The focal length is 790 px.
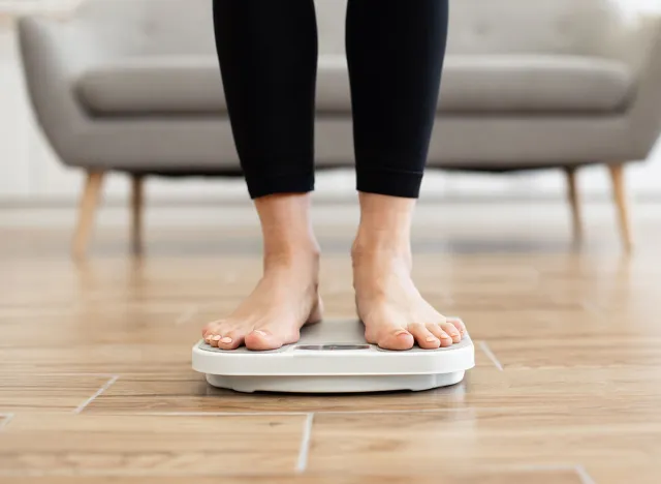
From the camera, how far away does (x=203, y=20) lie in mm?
2590

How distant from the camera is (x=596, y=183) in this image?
3818mm

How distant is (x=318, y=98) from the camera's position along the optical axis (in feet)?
6.44

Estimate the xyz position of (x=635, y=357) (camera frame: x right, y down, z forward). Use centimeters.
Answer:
(32, 12, 84)

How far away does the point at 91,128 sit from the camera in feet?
6.67

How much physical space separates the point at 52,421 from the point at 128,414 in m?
0.06

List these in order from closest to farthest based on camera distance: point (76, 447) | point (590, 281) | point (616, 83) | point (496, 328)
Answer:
point (76, 447), point (496, 328), point (590, 281), point (616, 83)

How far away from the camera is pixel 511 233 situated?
9.12 feet

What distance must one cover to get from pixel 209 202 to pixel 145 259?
172cm

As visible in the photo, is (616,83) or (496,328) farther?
(616,83)

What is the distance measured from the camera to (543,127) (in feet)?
6.64

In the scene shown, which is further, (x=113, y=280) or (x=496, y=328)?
(x=113, y=280)

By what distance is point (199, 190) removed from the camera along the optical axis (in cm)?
377

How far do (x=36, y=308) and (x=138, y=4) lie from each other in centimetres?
162

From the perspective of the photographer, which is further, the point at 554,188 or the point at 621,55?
the point at 554,188

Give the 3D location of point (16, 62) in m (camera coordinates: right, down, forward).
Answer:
(-1.49, -0.85, 3.76)

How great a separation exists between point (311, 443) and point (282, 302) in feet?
0.83

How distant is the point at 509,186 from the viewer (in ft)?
12.4

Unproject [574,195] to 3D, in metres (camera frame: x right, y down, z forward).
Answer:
(0.73, -0.14, 2.38)

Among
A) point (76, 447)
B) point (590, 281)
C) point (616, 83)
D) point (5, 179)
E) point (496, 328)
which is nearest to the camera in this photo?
point (76, 447)

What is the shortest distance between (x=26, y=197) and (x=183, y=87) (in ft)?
6.65

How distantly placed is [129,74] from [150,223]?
153 centimetres

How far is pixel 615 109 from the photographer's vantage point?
80.0 inches
